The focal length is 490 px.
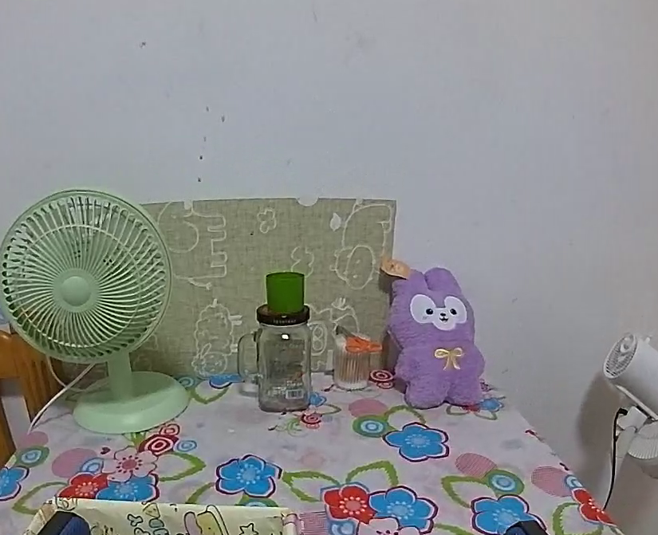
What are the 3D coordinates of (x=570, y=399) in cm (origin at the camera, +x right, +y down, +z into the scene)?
(50.8, 24.9, 90.8)

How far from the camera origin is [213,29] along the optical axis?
2.254ft

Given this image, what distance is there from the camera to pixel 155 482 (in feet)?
1.604

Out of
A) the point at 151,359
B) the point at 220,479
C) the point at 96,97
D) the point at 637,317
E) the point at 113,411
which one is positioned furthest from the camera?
the point at 637,317

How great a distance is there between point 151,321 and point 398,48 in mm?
556

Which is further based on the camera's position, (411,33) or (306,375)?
(411,33)

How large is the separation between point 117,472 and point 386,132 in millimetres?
621

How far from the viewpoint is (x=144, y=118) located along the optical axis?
0.701m

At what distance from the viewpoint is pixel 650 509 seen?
3.451ft

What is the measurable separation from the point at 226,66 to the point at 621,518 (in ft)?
4.575

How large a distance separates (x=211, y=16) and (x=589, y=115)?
2.179 feet

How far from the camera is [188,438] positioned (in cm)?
58.5

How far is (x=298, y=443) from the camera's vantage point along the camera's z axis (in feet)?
1.909

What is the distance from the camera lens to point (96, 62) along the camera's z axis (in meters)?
0.668

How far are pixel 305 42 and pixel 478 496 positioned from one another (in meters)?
0.672

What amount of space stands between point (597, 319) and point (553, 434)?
0.859ft

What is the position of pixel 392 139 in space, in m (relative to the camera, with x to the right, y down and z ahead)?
(0.102, -0.207, 0.764)

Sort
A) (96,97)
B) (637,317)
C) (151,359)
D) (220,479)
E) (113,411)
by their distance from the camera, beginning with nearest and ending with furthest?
(220,479) → (113,411) → (96,97) → (151,359) → (637,317)

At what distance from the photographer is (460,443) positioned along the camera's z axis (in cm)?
58.8

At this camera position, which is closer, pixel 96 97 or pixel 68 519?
pixel 68 519

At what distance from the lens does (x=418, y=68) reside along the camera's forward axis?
2.439ft

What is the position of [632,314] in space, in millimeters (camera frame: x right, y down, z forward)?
(639, 64, 890)

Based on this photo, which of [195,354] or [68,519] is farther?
[195,354]
